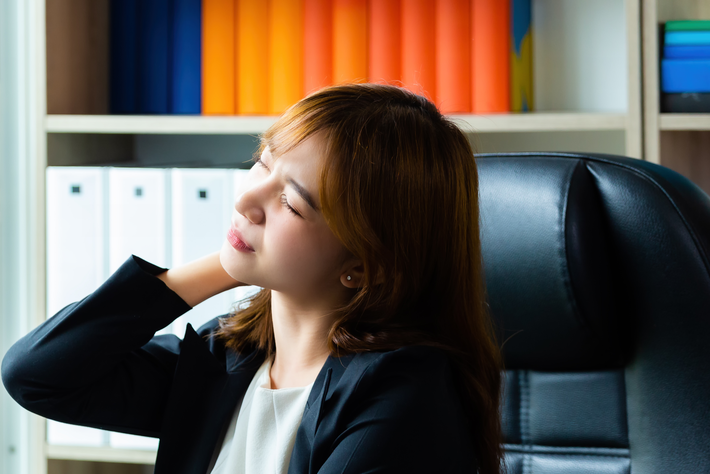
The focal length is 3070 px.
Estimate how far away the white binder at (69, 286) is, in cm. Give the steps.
Edges: (74, 167), (74, 444)
Actual size ≈ 33.2 cm
Size in the image = 444 - 167 = 277 px
Depth = focal length · actual size / size in the image = 3070 · 33.2 / 277 = 368.0 cm
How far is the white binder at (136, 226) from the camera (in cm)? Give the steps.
Edges: (113, 167), (113, 271)
Actual size ≈ 12.3 cm
Size in the image = 271 - 167 = 104 px
Depth = focal length · actual size / size in the image = 3070 · 12.3 / 104 = 363.1 cm
